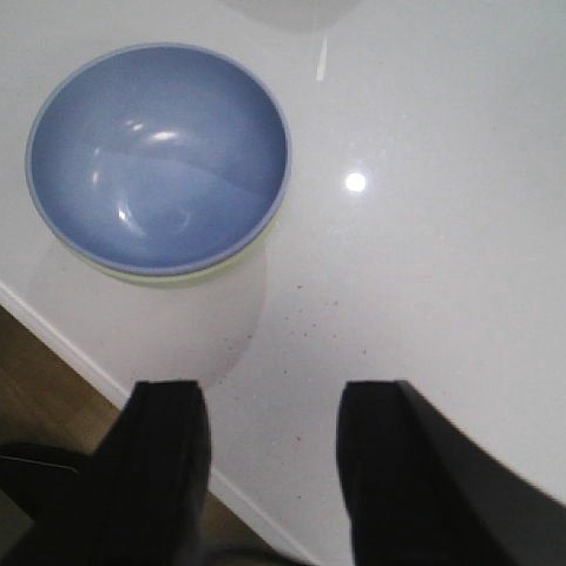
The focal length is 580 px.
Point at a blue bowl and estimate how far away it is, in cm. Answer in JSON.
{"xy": [159, 146], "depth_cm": 36.0}
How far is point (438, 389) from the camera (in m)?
0.325
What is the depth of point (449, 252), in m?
0.358
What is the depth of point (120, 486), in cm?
8.1
